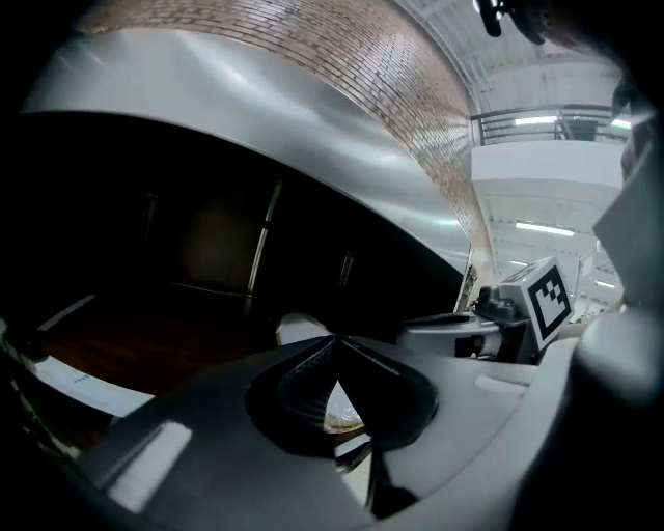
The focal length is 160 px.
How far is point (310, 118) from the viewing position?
80mm

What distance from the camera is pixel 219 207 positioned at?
381 millimetres

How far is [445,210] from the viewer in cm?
19.6

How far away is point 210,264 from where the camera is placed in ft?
1.290

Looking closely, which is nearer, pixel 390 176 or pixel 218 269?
pixel 390 176

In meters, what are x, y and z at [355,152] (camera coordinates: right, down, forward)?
(0.017, -0.084, 0.104)

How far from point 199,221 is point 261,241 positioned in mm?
195

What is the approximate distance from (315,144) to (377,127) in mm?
66

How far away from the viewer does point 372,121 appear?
4.09 inches

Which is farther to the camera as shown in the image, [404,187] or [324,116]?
[404,187]

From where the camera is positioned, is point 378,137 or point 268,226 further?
point 268,226

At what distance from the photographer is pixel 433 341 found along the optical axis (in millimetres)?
118

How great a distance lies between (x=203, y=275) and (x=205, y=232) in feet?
0.413

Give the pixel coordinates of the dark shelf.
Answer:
[156,348]

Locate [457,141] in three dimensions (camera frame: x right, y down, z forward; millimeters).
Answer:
(1416, -1390, 1239)

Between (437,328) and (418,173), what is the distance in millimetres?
162

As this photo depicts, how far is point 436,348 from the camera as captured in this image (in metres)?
0.116

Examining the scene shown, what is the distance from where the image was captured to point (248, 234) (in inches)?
17.27
